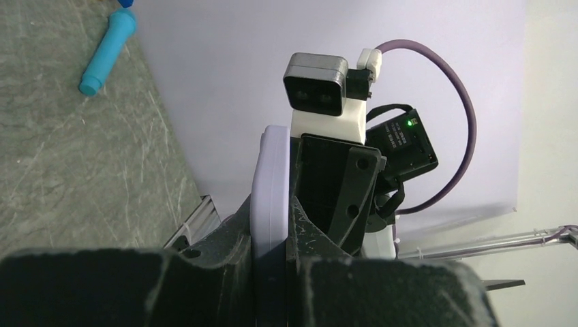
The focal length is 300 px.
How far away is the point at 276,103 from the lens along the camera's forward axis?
2.448ft

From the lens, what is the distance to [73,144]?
0.456 meters

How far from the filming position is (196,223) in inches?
29.63

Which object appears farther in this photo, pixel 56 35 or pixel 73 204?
pixel 56 35

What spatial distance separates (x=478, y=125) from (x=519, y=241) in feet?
1.063

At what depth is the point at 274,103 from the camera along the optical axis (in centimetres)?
74.6

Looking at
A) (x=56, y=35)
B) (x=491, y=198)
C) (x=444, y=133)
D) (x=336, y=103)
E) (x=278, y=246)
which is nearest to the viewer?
(x=278, y=246)

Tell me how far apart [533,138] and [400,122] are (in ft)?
2.563

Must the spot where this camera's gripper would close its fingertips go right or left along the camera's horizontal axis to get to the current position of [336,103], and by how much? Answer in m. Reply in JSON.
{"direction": "right", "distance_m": 0.040}

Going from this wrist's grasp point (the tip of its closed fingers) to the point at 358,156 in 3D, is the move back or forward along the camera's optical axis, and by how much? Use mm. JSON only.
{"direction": "forward", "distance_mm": 53}

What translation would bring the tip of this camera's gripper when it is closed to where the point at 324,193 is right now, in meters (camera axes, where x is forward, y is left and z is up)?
(0.075, -0.034, -0.004)

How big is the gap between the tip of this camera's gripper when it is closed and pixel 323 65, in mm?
103

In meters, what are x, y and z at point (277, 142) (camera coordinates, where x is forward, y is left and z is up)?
(0.116, 0.004, 0.009)

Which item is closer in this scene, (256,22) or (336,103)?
(336,103)

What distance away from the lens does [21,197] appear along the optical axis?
14.41 inches

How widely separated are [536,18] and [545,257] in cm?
74.4

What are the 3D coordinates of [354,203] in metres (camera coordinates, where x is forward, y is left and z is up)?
(0.199, -0.044, -0.026)

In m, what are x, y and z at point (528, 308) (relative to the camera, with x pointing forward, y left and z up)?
(1.054, -0.870, -0.518)

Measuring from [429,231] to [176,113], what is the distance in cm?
80.8

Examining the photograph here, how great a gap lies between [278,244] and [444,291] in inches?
2.50

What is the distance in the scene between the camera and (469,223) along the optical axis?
0.889 m

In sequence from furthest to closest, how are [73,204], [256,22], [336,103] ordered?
[256,22]
[73,204]
[336,103]

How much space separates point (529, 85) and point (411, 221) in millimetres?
470

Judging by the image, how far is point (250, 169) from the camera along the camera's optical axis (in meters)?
0.822

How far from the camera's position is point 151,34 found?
0.700m

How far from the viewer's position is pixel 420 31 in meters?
0.679

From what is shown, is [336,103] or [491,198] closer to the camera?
[336,103]
